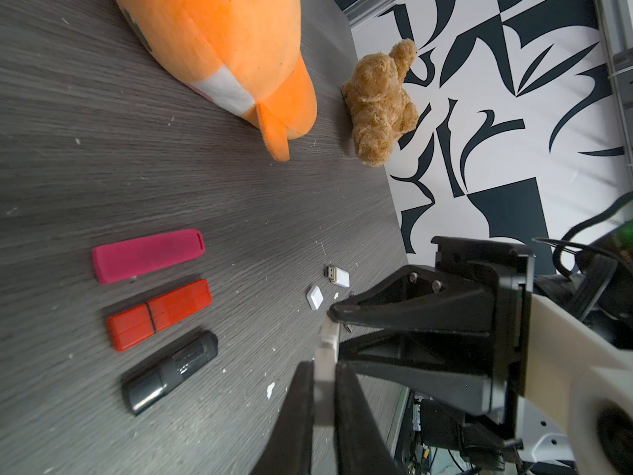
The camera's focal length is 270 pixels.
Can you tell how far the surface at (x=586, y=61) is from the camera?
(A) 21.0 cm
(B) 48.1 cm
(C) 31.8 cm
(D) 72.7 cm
B
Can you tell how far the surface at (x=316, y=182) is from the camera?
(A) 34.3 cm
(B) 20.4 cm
A
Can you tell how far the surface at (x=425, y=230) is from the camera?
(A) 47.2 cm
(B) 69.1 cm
B
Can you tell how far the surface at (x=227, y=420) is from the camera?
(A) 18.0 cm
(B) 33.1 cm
A
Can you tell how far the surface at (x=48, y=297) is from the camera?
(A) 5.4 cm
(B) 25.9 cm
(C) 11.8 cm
C
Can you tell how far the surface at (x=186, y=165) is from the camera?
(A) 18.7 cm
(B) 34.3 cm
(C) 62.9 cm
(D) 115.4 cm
A
